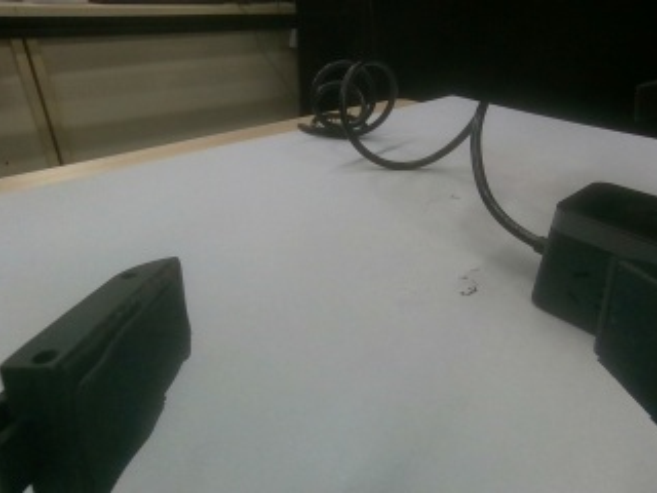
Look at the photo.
1. Tell me the distance from the viewpoint to the spot at pixel x=37, y=302.
0.239 m.
2. In this picture, how far from the camera is the spot at pixel x=543, y=463?
0.159 m.
3. How far does the camera sit from the spot at pixel x=588, y=263?
0.207 m.
4. Compute the depth of the spot at pixel x=413, y=397 in camera coordinates.
0.186 m.
5. Taking depth into account, what's the distance between the spot at pixel x=588, y=263 and the spot at pixel x=602, y=196?
0.040 m.
6. For my depth test, please say which of the spot at pixel x=7, y=282 and the spot at pixel x=602, y=196 is the farther object.
The spot at pixel x=7, y=282.
7. Give me the direct distance from the spot at pixel x=600, y=253 to the spot at pixel x=37, y=302.
0.283 m.
